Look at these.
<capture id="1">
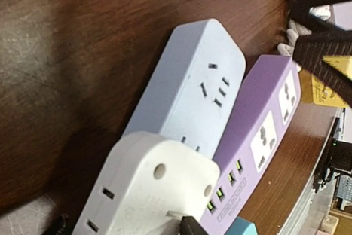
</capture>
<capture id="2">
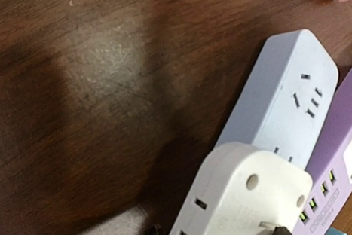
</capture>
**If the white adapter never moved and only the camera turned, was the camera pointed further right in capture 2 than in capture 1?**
no

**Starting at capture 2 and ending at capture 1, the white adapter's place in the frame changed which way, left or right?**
left

